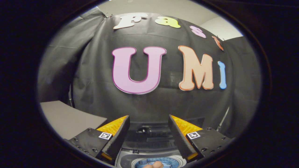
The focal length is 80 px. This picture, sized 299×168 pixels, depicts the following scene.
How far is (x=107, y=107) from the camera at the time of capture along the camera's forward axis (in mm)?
397

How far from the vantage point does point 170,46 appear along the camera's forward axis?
0.38m

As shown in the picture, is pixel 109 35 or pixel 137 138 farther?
pixel 109 35

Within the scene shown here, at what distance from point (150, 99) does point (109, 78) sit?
10.36 inches

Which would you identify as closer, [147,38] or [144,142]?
[144,142]

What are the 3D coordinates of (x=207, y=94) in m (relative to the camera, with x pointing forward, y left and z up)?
(0.415, -0.384, -0.056)

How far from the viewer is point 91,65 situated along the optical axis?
0.37 meters

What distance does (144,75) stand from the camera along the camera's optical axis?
1.276 ft

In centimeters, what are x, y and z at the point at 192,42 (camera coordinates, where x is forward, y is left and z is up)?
(40.1, -29.8, 37.3)

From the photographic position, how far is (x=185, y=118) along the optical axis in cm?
41.5

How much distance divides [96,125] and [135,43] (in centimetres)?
48.5

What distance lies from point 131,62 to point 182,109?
0.42 meters

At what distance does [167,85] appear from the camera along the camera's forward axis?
39.0 centimetres

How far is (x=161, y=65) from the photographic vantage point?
382 mm

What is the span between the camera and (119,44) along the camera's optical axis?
37.4 cm

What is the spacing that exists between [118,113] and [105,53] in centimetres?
44.0
